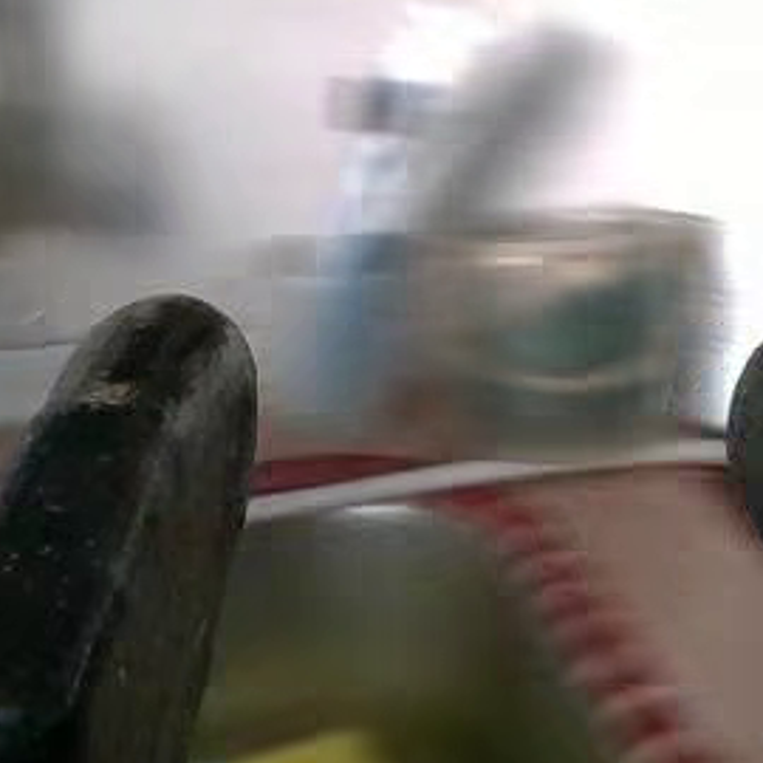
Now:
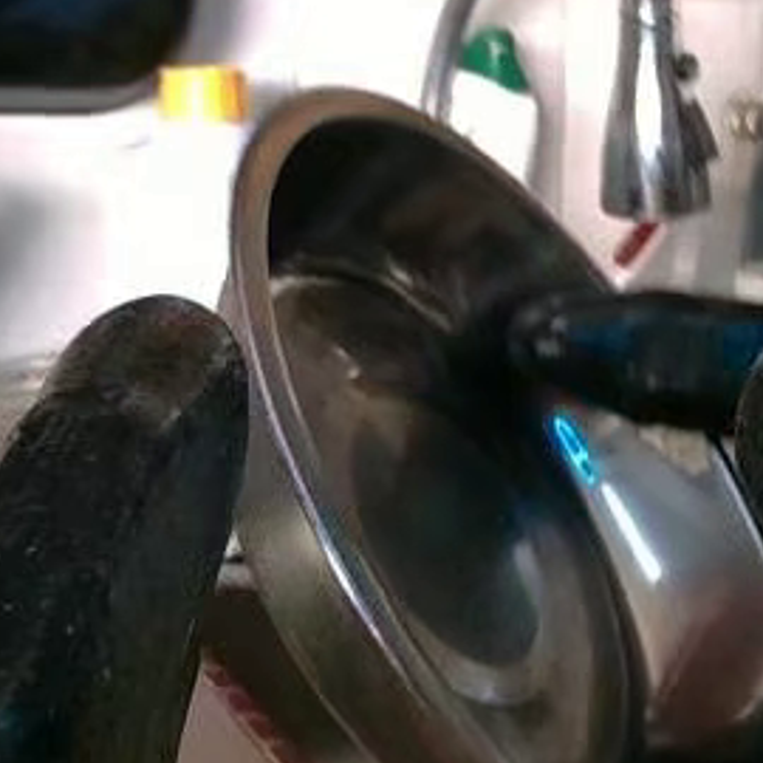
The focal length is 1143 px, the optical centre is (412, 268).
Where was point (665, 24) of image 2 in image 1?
out of view
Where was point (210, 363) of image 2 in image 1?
on the gripper
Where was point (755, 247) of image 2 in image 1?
out of view
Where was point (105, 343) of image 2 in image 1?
on the gripper
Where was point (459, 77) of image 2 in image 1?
out of view
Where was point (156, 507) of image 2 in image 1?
on the gripper
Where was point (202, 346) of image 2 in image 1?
on the gripper
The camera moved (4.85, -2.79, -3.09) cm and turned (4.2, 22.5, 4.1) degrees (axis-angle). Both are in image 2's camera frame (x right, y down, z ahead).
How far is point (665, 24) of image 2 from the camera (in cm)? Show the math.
Match in image 1: out of view, so can't triangulate
Depth by eye ≈ 51.0 cm
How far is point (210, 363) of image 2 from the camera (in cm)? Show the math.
Match in image 1: it moves with the camera, so can't triangulate
Depth by eye ≈ 9.1 cm
